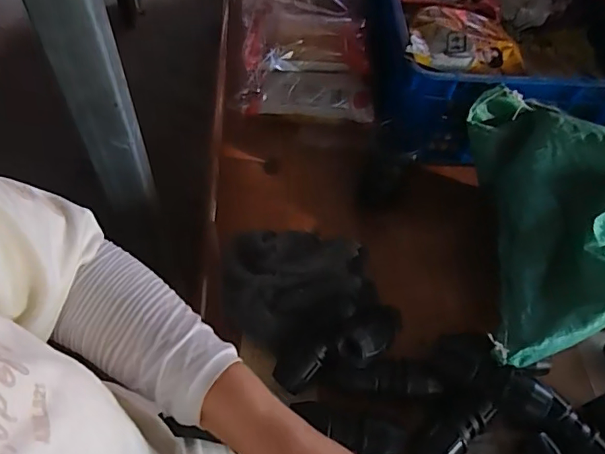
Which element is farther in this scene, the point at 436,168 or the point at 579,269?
the point at 436,168

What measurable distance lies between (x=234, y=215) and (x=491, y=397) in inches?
17.21

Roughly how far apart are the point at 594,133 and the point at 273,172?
0.418m

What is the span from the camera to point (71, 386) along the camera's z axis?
0.857ft

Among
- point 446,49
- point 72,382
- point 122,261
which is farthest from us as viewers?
point 446,49

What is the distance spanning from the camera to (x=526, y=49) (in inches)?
30.07

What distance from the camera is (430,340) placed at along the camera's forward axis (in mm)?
582

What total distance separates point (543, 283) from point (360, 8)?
0.517 meters

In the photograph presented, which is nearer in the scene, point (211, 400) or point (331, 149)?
point (211, 400)

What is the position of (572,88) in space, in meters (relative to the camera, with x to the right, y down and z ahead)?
(0.353, -0.181, 0.661)

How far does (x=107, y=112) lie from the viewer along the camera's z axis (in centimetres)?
56.6

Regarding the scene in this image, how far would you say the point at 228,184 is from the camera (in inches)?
30.44

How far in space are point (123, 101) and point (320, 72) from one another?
32.4 centimetres

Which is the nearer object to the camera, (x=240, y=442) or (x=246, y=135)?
(x=240, y=442)

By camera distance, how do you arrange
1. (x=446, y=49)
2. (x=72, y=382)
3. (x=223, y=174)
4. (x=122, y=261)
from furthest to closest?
1. (x=223, y=174)
2. (x=446, y=49)
3. (x=122, y=261)
4. (x=72, y=382)

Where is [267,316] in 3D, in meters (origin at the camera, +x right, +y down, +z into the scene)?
(-0.043, 0.106, 0.591)

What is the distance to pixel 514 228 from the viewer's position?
608 millimetres

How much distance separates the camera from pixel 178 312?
0.365 m

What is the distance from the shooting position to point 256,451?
306mm

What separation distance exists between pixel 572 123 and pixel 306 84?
1.218 feet

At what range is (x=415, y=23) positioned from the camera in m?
0.726

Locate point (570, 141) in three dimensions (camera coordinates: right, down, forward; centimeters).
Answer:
(32.1, -10.3, 60.4)

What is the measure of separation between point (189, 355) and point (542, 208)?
1.528 ft
